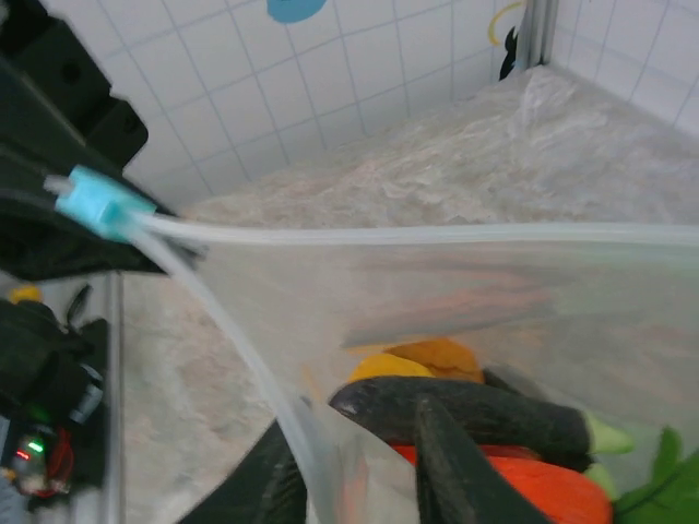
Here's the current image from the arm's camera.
> Depth to the light blue slider at 98,202, please.
A) 13 cm
B) 9 cm
B
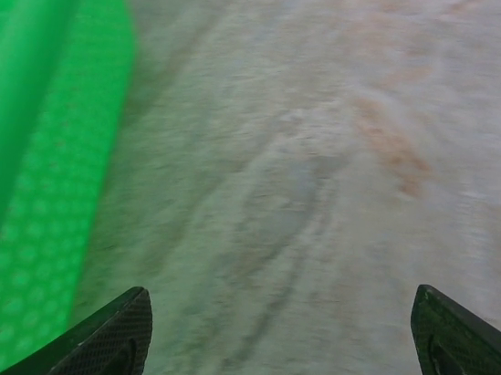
> Depth to the basket at 37,213, please.
A) 20 cm
B) 11 cm
C) 7 cm
D) 33 cm
B
